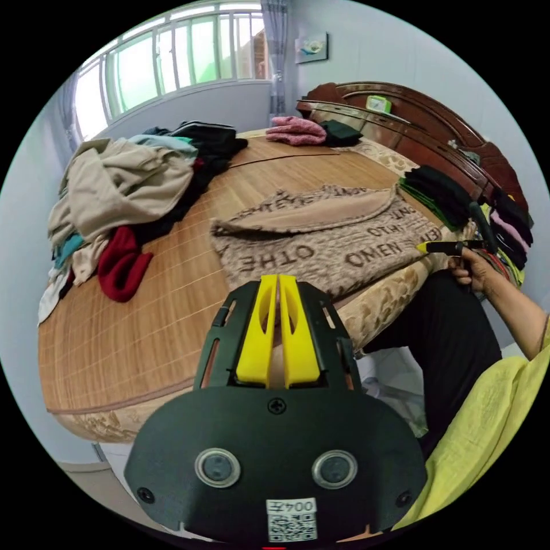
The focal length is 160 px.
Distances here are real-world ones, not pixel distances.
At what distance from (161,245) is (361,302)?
67.1cm

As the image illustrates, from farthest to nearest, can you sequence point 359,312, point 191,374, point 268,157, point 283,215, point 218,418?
point 268,157, point 283,215, point 359,312, point 191,374, point 218,418

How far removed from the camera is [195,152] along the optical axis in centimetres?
54.8

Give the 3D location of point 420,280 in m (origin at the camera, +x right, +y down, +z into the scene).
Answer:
(0.522, 0.016, 0.439)

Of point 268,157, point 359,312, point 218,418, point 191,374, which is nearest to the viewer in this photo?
point 218,418

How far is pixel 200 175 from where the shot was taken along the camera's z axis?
0.64 meters

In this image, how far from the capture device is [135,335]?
12.68 inches

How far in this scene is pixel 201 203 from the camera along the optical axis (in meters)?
0.63

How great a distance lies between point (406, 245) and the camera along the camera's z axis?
1.373 ft

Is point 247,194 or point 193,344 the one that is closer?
point 193,344

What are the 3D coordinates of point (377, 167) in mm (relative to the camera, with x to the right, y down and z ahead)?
(760, -806, 908)

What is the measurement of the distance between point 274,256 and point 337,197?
1.368 ft

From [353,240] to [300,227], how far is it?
0.16 meters

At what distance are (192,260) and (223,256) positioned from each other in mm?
132

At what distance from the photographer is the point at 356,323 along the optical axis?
360 millimetres

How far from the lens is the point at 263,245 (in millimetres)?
431

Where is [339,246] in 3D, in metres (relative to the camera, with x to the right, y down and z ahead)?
(0.177, -0.078, 0.419)

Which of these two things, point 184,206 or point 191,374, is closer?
point 191,374

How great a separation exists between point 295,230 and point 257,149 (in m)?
1.02

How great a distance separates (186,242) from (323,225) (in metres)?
0.46

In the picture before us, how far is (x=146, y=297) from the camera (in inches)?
15.24

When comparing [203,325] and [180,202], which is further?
[180,202]

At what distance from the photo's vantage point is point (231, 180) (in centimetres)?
72.4
